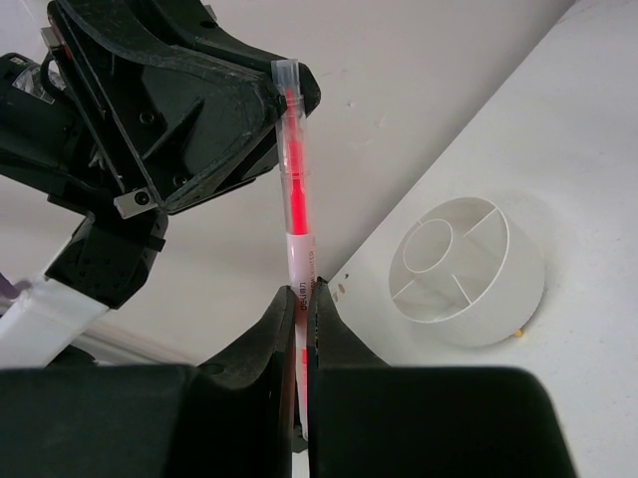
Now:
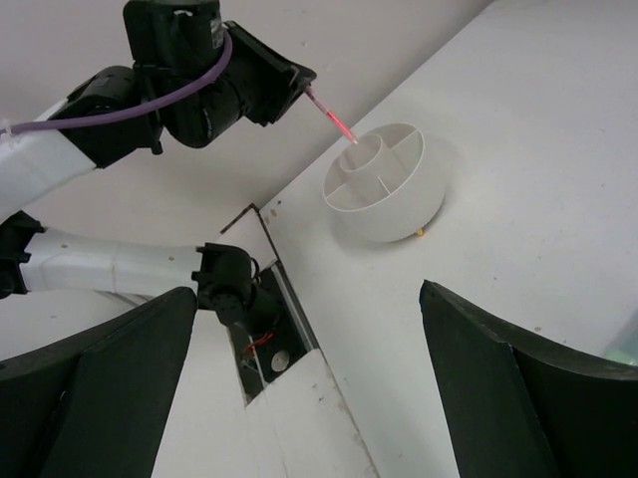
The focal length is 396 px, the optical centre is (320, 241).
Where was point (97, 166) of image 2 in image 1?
moved
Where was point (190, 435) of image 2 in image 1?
out of view
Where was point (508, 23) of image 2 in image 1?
[601, 28]
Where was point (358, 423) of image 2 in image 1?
out of view
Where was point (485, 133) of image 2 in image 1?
[591, 187]
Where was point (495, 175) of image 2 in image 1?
[616, 250]
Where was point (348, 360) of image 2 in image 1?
out of view
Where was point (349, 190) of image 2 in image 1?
[419, 287]
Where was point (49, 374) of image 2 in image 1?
on the gripper
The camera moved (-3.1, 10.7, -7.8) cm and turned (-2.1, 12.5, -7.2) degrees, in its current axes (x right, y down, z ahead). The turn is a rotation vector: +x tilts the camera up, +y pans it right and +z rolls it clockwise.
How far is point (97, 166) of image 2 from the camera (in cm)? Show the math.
Match in image 1: it moved, so can't triangulate
Depth by eye ≈ 36.1 cm
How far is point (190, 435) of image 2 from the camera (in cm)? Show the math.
Match in image 1: out of view, so can't triangulate
Depth by eye ≈ 55.5 cm
